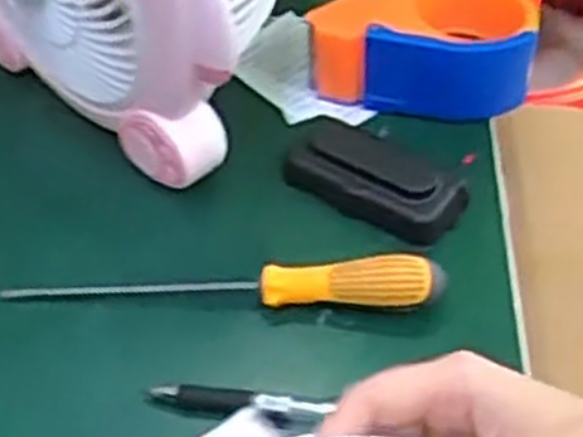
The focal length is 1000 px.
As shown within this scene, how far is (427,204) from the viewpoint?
55.5 centimetres

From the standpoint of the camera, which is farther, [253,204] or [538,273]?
[538,273]

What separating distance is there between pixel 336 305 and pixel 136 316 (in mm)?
107

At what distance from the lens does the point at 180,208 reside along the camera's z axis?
1.949 ft

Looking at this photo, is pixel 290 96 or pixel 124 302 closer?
pixel 124 302

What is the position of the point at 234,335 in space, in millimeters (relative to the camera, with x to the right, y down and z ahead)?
(-30, 62, 537)

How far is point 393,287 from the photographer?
51.2 cm

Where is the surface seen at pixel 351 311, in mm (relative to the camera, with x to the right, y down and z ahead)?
(32, 49, 532)

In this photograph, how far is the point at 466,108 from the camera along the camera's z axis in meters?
0.61

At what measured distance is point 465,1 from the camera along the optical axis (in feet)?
2.01

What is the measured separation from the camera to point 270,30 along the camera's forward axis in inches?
26.07

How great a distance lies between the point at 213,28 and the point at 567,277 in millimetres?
723

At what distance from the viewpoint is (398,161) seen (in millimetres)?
576

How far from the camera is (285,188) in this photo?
595mm

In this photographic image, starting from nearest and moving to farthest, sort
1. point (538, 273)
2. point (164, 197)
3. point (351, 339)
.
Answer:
point (351, 339)
point (164, 197)
point (538, 273)

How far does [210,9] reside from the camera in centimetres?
50.9

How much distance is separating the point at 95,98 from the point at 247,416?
242 millimetres

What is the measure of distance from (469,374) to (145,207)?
0.29 meters

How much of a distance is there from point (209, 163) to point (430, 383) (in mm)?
267

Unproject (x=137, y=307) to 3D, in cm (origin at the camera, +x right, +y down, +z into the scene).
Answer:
(-8.2, 4.8, 54.5)

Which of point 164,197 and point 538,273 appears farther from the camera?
point 538,273

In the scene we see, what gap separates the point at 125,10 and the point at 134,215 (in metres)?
0.13

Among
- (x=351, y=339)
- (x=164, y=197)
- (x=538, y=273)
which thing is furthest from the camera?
(x=538, y=273)
